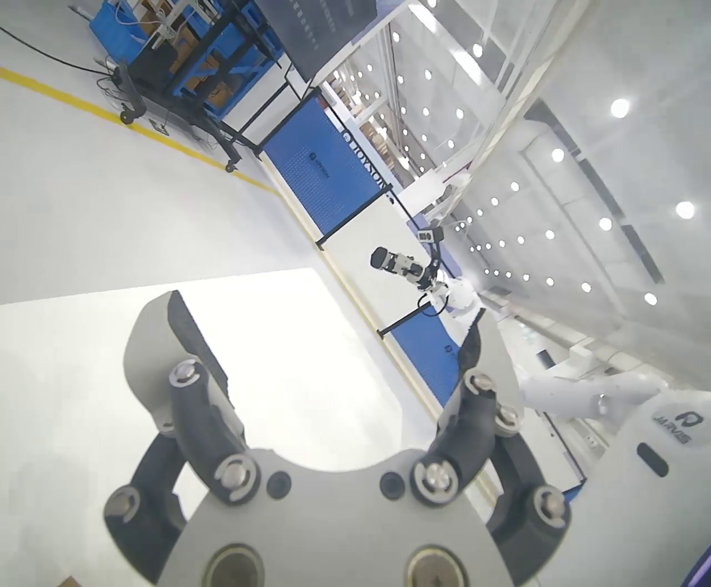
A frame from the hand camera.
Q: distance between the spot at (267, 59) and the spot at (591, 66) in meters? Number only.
4.06
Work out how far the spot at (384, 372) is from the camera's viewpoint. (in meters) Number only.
2.85
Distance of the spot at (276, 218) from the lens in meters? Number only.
2.85
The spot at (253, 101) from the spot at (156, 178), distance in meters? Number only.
1.93
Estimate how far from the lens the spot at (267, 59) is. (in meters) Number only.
2.38
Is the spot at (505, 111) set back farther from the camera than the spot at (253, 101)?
yes
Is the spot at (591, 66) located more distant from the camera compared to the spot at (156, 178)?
yes
